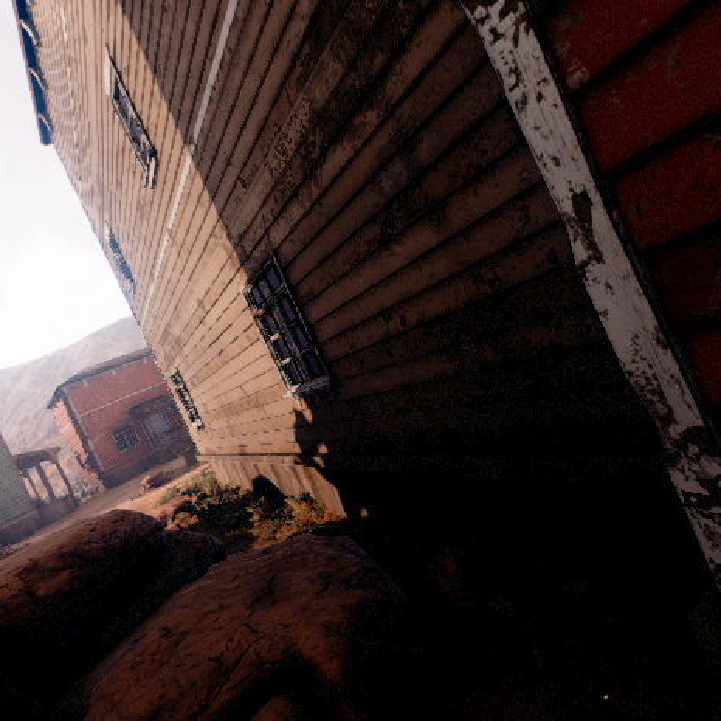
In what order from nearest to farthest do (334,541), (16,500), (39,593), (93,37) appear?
(39,593) < (334,541) < (93,37) < (16,500)

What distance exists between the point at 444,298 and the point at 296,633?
2179 millimetres

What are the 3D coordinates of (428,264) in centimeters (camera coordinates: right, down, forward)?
(46, -65, 329)

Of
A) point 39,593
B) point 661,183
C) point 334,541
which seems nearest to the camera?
point 661,183

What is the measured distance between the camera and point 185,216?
7.05 meters

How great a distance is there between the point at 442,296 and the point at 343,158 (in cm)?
126

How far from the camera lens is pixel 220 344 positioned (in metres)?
8.17

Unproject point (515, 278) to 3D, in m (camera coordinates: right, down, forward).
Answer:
(0.86, -0.46, 2.74)

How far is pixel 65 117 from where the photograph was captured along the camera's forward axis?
1120 cm

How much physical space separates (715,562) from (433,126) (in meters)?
2.42

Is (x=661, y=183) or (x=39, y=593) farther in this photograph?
(x=39, y=593)

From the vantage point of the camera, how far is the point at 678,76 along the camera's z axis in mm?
1024

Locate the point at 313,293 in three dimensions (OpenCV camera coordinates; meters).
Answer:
(-0.45, -0.65, 4.77)

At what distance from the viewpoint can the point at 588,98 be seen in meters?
1.19

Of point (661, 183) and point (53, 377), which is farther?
point (53, 377)

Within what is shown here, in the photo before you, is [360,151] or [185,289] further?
[185,289]

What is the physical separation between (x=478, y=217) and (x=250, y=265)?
363 cm

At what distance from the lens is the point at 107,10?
20.6ft

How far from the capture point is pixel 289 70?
12.0 feet

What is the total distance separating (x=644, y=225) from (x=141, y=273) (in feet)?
37.9

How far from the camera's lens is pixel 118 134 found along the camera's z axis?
817cm

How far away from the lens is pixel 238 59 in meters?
4.20

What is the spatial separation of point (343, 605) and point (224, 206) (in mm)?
4511
